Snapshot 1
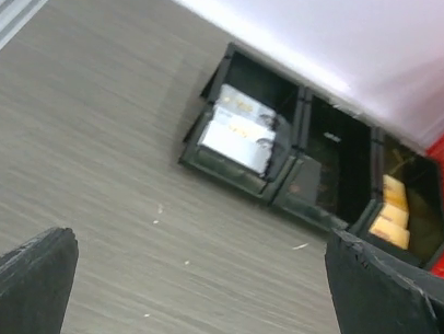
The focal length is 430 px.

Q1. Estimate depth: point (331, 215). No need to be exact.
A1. 53 cm

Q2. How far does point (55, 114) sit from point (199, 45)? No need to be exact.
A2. 27 cm

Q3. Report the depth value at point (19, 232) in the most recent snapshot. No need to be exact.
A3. 39 cm

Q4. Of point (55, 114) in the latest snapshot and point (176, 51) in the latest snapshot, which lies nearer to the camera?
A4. point (55, 114) in the latest snapshot

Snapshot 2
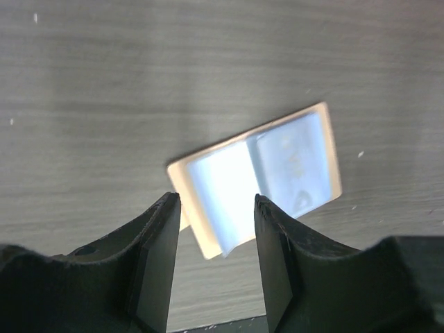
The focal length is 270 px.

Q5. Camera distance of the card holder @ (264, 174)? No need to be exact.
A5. 25 cm

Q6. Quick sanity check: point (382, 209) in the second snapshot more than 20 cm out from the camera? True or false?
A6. true

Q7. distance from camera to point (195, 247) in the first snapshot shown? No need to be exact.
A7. 47 cm

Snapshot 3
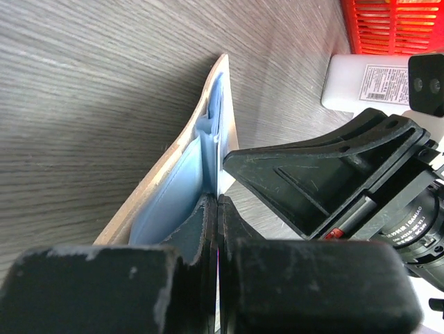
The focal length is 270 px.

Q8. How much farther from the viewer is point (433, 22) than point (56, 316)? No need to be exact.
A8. 30 cm

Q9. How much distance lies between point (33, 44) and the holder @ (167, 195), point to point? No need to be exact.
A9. 8 cm

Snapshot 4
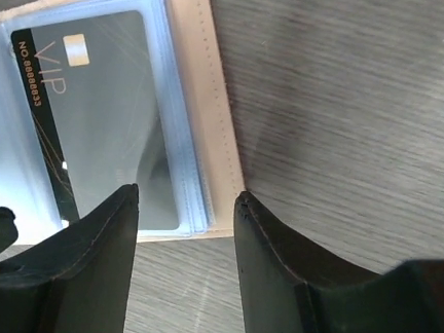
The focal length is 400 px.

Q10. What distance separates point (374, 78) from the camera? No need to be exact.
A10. 14 cm

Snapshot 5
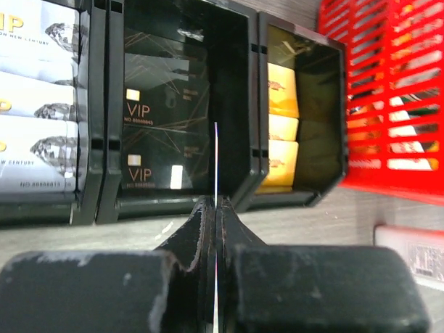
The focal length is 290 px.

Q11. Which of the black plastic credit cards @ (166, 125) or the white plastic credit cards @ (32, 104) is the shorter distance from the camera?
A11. the white plastic credit cards

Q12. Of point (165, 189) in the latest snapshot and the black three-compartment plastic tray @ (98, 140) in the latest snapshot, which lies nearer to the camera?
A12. the black three-compartment plastic tray @ (98, 140) in the latest snapshot

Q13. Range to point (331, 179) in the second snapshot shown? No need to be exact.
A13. 28 cm

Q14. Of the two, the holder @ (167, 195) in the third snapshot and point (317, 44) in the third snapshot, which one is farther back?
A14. point (317, 44) in the third snapshot

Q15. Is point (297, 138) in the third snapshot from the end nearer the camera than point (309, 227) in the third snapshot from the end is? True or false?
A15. false

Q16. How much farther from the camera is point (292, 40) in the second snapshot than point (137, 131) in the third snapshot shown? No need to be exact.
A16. 9 cm

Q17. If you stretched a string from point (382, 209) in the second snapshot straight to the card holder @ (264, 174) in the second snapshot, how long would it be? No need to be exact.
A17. 17 cm

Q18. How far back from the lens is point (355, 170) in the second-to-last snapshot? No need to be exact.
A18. 15 cm

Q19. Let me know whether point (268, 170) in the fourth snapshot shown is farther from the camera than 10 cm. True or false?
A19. true

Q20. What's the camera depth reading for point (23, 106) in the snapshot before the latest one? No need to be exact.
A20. 16 cm

